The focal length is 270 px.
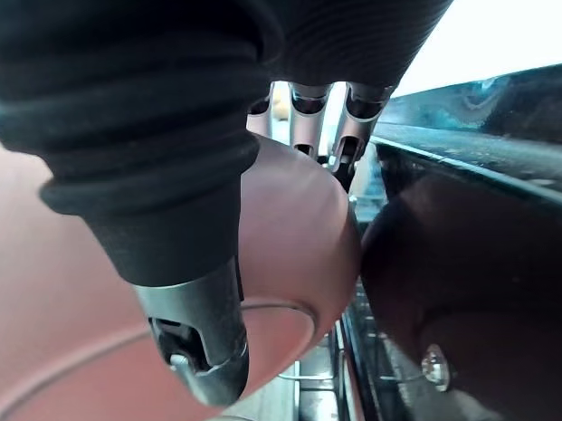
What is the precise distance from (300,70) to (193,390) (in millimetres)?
101

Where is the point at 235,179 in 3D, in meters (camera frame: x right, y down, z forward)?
(-0.010, -0.007, 0.063)

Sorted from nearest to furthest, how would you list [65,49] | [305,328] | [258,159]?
[65,49] → [258,159] → [305,328]

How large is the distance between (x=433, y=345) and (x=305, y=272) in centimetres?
7.6

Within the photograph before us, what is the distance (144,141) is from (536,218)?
102 mm

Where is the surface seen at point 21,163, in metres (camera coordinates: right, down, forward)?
(-0.082, -0.015, 0.084)

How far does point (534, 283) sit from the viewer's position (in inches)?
3.10

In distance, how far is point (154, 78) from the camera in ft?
0.143

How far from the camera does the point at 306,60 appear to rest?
0.273ft

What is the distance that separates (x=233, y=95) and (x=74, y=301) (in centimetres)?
8.4

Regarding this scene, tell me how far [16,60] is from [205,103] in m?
0.027

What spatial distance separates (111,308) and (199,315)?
4.5 centimetres

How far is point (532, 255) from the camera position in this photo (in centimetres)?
7.9

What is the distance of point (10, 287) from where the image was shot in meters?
0.082

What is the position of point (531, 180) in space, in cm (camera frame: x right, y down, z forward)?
(7.7, -0.9, 8.6)

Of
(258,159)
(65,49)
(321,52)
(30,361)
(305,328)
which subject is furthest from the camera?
(305,328)

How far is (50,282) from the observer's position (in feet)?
0.278

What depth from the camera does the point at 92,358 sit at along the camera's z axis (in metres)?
0.063

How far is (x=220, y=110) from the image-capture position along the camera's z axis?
53 mm

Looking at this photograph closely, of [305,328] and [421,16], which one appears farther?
[305,328]

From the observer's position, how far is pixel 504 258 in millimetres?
88

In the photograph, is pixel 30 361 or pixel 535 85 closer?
pixel 30 361

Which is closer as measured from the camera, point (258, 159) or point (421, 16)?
point (421, 16)
